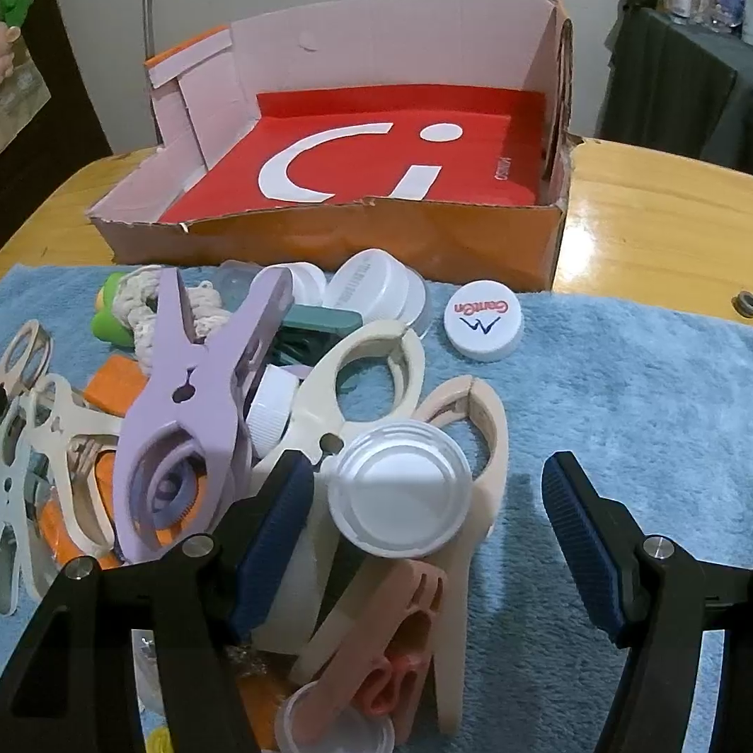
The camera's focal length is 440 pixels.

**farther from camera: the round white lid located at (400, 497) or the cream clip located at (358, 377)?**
the cream clip

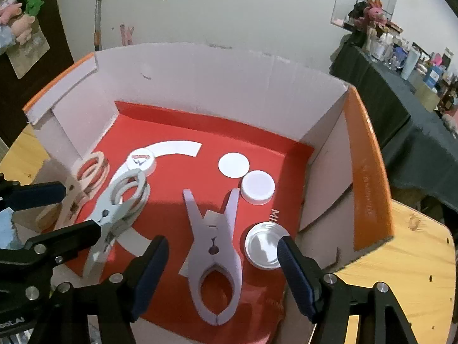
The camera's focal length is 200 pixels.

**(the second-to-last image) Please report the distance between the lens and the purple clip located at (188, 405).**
4.2 inches

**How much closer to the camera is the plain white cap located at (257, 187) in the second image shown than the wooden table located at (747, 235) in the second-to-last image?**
2.0 inches

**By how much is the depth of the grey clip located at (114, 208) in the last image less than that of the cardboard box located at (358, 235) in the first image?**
1.1 inches

